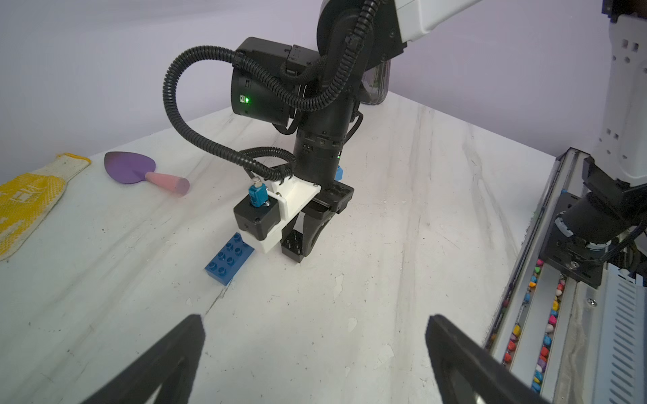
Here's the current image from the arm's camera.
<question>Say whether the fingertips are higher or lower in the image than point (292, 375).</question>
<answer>higher</answer>
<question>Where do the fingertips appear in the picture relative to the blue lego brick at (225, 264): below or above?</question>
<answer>below</answer>
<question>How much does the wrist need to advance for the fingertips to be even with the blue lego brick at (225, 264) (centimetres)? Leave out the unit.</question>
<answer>17.8</answer>
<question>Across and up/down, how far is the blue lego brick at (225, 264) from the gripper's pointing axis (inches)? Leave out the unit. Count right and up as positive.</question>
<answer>[-5.1, -5.0]</answer>
